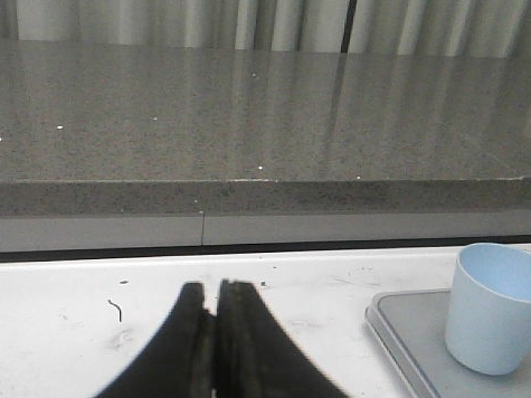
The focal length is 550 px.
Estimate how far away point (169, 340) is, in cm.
9.3
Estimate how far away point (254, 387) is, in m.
0.08
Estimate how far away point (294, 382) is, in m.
0.08
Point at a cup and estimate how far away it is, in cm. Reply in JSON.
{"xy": [502, 316], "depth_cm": 39.4}
